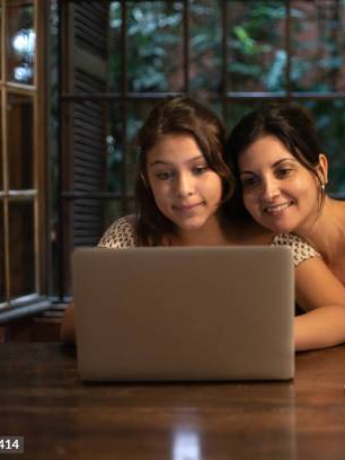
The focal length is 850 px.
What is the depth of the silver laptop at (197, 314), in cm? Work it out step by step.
Endpoints: (75, 315), (294, 312)
Real size ≈ 29.2 cm
Size in pixels = √((294 - 75)² + (315 - 312)²) = 219 px
Distance from the camera = focal length × real size / size in pixels = 850 × 29.2 / 219 = 113.3 cm
